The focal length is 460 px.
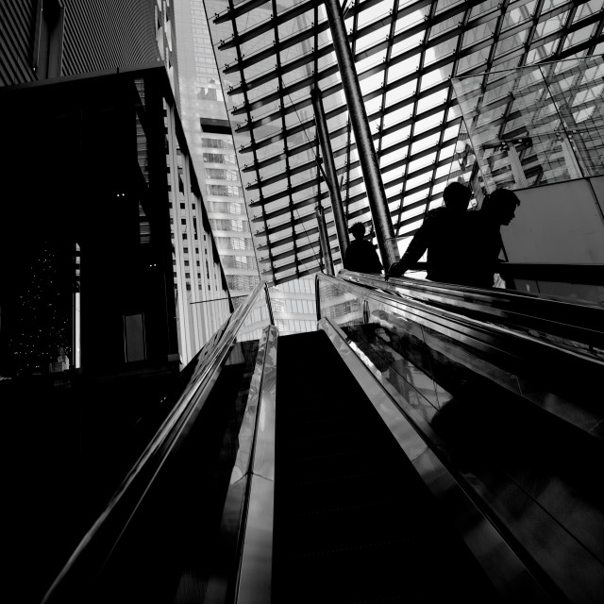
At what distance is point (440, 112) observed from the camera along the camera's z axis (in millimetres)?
22656

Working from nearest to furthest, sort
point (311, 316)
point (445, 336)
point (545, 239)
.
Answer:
1. point (445, 336)
2. point (545, 239)
3. point (311, 316)

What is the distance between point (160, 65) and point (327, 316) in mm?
5068

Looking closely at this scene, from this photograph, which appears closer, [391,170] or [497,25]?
[497,25]

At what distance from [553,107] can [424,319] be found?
662 cm

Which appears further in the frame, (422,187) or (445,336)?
(422,187)

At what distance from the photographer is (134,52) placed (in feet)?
48.2

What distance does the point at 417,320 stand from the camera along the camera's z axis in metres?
3.39

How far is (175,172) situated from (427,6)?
13716 millimetres

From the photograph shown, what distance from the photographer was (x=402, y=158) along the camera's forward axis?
25062mm

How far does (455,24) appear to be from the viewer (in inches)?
719

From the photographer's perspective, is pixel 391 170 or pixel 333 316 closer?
pixel 333 316

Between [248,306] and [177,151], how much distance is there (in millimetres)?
6939

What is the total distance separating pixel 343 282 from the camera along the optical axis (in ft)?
22.6

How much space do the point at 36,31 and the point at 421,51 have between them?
15.8m

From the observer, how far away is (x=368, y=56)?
18906mm

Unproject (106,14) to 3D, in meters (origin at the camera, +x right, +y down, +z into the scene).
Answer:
(-4.78, -7.02, 11.29)

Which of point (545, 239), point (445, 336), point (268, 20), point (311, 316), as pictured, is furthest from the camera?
point (311, 316)

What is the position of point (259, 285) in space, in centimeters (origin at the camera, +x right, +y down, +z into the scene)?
(-68, -26, 730)

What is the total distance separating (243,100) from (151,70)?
13.5 metres

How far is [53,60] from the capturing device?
8.01 m

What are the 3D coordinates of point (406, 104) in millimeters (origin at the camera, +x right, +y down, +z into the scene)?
(4828, -9153, 21391)

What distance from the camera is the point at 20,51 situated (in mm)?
6945
